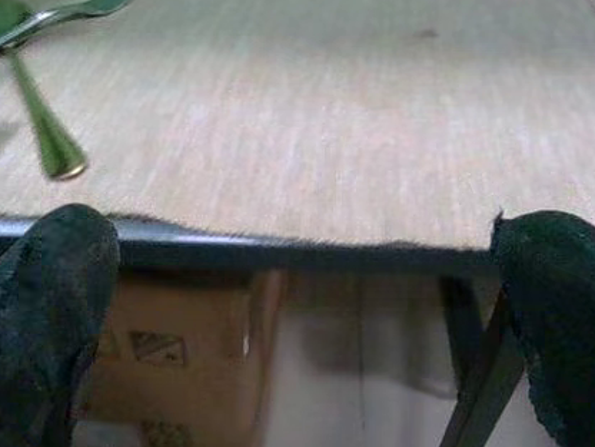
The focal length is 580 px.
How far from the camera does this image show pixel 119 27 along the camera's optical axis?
1.193 feet

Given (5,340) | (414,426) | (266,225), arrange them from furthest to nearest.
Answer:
(414,426) → (266,225) → (5,340)

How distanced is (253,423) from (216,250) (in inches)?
18.69

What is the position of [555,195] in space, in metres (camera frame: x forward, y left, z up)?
(0.256, -0.111, 0.012)

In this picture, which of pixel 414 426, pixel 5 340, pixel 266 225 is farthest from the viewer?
pixel 414 426

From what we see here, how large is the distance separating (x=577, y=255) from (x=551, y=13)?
351mm

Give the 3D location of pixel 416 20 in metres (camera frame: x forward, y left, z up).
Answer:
(0.369, -0.077, 0.130)

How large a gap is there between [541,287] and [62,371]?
68 millimetres

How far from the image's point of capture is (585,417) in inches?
3.08

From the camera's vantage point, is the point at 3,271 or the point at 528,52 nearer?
the point at 3,271

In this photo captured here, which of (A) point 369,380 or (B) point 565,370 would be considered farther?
(A) point 369,380

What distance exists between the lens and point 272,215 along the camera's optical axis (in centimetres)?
24.8

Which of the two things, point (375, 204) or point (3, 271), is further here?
point (375, 204)

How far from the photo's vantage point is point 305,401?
35.55 inches

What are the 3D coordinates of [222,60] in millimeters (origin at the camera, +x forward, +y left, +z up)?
(335, 44, 95)

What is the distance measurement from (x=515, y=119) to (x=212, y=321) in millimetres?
312

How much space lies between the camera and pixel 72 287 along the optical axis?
0.08 meters

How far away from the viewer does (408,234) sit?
0.24m

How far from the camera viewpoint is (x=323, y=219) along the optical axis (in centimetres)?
24.6

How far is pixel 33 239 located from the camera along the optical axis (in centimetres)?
8.1

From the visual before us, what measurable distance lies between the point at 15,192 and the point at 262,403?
0.57 meters

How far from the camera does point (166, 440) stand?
70.8 cm

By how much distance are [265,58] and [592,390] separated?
29.1 centimetres
